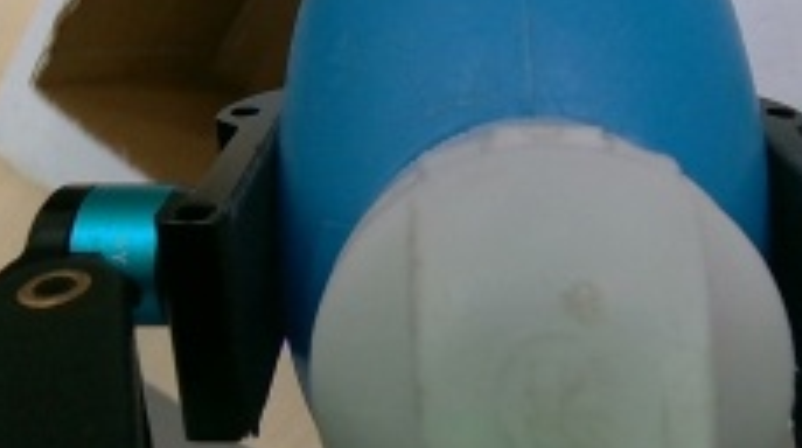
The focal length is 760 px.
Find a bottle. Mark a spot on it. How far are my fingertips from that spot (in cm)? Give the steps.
Where the fingertips would meet: pixel (502, 180), depth ≈ 11.4 cm
Bottle: pixel (520, 5), depth ≈ 8.3 cm
Forward = object depth − fingertip depth = 8.3 − 11.4 = -3.1 cm
Right of the fingertips ≈ -0.1 cm
Down from the fingertips ≈ -2.1 cm
Total distance = √(forward² + right² + down²) = √((-3.1)² + (-0.1)² + (-2.1)²) = 3.7 cm
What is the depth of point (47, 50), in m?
0.282
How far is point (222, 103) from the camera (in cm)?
40.6
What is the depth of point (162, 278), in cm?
7.9
